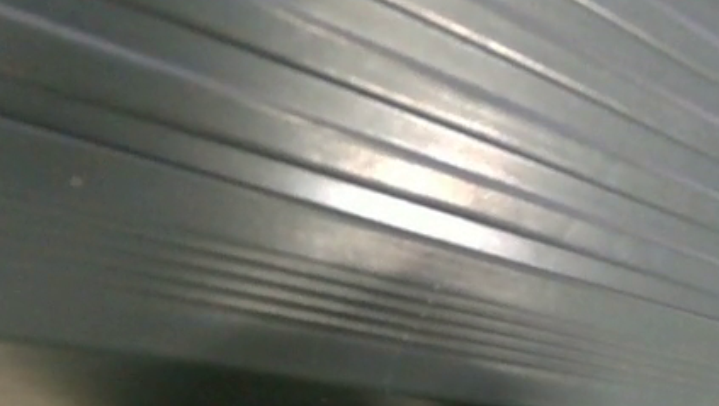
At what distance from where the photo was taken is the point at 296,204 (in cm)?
6.3

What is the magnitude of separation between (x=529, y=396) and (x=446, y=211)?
26 mm

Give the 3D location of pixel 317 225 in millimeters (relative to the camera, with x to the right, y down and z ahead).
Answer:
(-3, 2, 65)

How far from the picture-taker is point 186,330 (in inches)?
2.62

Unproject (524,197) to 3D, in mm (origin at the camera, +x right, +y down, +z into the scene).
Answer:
(16, 0, 69)

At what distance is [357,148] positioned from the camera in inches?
2.47

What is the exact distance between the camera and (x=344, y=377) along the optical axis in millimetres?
71

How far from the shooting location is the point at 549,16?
0.062 meters

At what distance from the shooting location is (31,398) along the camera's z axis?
0.067 metres

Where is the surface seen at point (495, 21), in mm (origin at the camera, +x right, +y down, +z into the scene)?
(11, -15, 61)

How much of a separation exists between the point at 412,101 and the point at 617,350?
0.039 metres

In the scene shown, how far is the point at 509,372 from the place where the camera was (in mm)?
76

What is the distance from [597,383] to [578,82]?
0.036 m

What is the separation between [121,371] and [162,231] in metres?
0.014

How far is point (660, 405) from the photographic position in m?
0.084

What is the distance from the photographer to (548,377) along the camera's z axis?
0.078m

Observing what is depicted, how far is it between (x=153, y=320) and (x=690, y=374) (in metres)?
0.061

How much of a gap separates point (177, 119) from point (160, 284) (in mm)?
15
